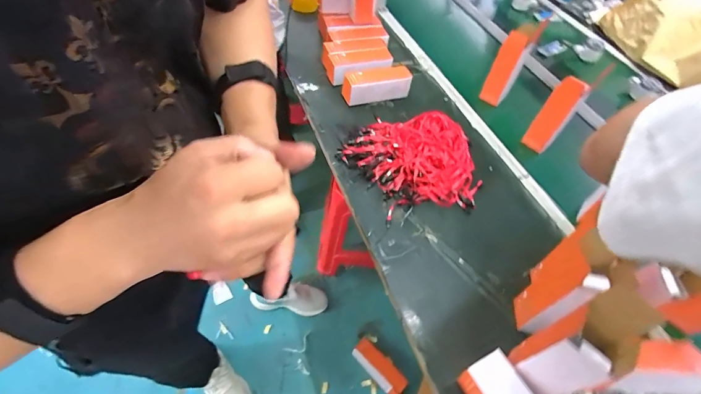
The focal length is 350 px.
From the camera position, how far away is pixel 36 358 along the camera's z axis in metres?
1.210

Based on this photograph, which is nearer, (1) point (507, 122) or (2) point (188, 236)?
(2) point (188, 236)

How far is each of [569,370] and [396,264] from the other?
31.3 centimetres

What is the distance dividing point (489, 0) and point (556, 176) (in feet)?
5.424

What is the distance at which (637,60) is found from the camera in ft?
3.911

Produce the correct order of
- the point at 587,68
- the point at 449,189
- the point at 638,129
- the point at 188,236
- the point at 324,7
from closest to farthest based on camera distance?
1. the point at 188,236
2. the point at 638,129
3. the point at 449,189
4. the point at 324,7
5. the point at 587,68

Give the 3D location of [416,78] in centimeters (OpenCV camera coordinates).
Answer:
(19.9, -35.6, 104.3)

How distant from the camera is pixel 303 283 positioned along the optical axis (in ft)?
4.637

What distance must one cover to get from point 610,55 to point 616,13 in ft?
0.671

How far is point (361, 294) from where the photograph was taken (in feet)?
4.780

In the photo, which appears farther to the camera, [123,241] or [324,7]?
[324,7]

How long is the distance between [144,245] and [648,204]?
0.337m

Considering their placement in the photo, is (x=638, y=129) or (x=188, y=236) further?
(x=638, y=129)

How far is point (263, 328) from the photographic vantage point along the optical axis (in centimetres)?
135.3

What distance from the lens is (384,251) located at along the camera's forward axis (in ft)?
2.254

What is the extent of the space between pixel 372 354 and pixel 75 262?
46.66 inches

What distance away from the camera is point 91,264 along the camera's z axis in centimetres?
23.7

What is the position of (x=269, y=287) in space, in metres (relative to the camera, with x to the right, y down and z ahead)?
(-0.068, 0.076, 0.292)

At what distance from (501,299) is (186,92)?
613 millimetres

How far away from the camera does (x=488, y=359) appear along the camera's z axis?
526mm

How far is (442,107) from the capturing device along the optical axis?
3.250ft

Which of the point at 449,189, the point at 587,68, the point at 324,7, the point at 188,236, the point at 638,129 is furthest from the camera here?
the point at 587,68

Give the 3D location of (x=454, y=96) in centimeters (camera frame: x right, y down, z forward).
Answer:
(31.0, -30.0, 103.7)
